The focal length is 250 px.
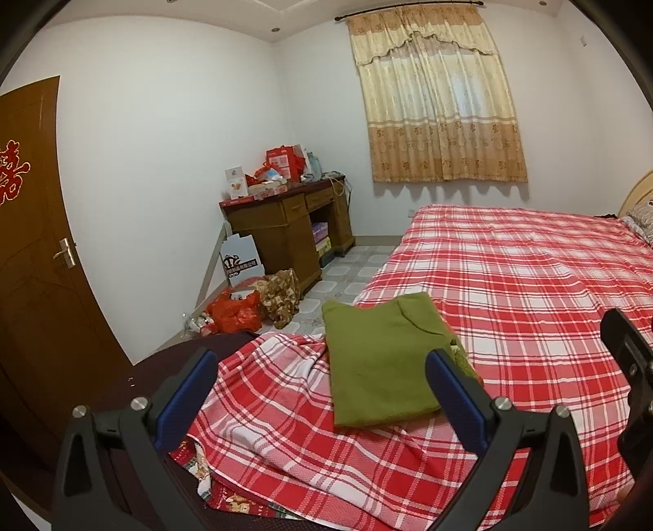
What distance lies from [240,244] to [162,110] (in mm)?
1184

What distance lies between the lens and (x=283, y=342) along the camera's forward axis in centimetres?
46.0

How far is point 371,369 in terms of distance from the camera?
1.065 feet

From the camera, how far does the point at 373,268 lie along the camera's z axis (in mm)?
2087

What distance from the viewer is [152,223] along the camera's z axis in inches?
50.12

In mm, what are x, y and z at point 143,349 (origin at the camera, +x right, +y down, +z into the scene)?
(-1104, 450, 1244)

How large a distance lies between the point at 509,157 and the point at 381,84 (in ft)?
4.354

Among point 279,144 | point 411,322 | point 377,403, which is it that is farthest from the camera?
point 279,144

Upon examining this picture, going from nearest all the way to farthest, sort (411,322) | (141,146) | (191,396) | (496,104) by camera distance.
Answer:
(191,396)
(411,322)
(141,146)
(496,104)

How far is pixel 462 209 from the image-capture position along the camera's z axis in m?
1.240

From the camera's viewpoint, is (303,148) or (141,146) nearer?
(141,146)

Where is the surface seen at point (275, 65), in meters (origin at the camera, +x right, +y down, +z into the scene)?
(-0.487, -2.395, 2.027)

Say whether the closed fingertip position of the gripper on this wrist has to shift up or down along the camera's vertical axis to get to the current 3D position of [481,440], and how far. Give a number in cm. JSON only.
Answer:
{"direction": "down", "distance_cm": 1.9}

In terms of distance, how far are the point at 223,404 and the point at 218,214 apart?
167.0 centimetres

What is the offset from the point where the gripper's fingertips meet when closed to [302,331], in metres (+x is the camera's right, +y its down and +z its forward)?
(-0.097, 0.285, 1.338)

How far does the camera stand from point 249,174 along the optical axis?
1.975 meters

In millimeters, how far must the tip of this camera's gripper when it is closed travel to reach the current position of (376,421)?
212

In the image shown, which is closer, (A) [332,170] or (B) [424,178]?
(B) [424,178]

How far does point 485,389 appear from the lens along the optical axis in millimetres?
275

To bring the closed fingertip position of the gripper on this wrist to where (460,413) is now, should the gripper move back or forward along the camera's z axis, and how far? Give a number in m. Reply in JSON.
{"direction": "back", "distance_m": 0.058}

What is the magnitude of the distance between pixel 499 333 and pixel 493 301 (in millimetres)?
119

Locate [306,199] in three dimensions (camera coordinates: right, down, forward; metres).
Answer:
(-0.090, -0.595, 1.839)

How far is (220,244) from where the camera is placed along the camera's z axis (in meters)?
1.778

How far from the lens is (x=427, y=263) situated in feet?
2.227

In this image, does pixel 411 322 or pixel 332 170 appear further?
pixel 332 170

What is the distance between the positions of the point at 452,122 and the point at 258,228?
6.139 ft

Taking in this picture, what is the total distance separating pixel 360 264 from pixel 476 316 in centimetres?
180.3
